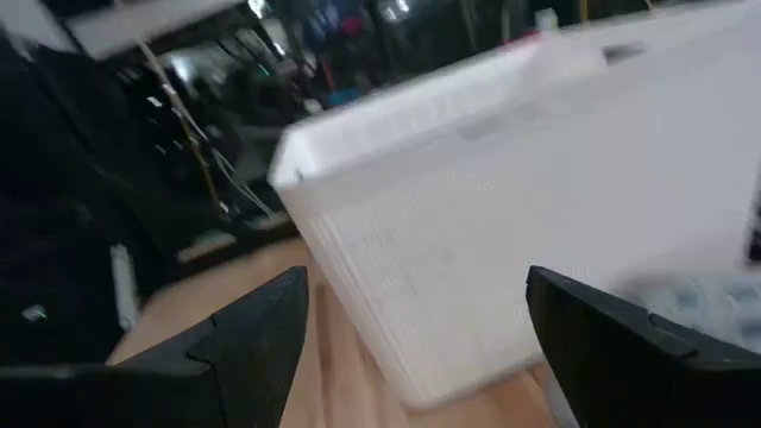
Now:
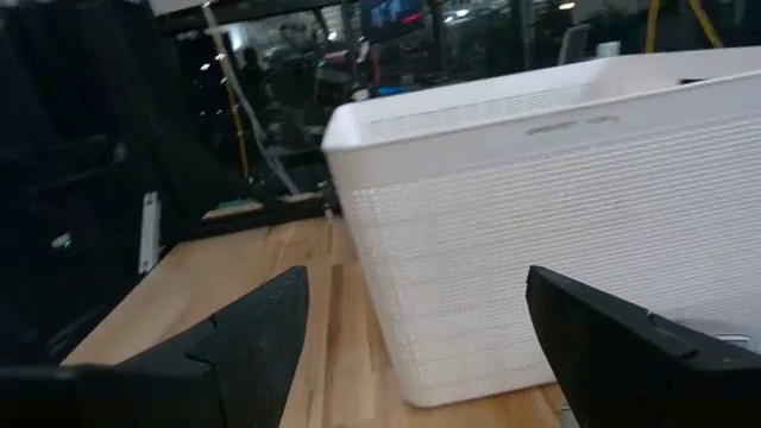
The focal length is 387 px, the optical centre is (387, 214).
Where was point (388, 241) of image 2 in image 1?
[355, 262]
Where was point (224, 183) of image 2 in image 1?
[192, 221]
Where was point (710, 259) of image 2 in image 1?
[656, 219]
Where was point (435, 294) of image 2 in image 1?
[410, 302]
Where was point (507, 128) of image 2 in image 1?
[445, 138]
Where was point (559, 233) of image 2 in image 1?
[514, 223]
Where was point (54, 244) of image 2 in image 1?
[26, 316]
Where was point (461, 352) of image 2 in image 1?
[447, 350]
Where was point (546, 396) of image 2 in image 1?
[535, 377]
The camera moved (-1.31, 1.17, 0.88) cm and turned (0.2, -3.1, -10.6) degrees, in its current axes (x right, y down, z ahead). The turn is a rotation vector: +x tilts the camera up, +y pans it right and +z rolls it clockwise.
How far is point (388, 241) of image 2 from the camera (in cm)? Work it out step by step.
Same point in image 1: (355, 262)
Lens distortion: small
With the camera's turn undone = (355, 262) rotated by (-0.2, 3.1, 10.6) degrees = (368, 258)
Shift in x = 368 - 388 = -20 px
Pixels from centre = 368 - 387 = -19 px
Depth = (focal length * move right - pixels from centre * move ahead) / shift = (387 * (-1.31) - (-19) * 0.88) / (-20) = (-506.97 - (-16.72)) / (-20) = -490.25 / (-20) = 24.5 cm
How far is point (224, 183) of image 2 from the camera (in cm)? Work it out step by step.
Same point in image 1: (192, 221)
Lens distortion: small
With the camera's turn undone = (192, 221) rotated by (-0.2, 3.1, 10.6) degrees = (219, 189)
Shift in y = 189 - 183 = 6 px, too small to triangulate
Depth ≈ 77.0 cm
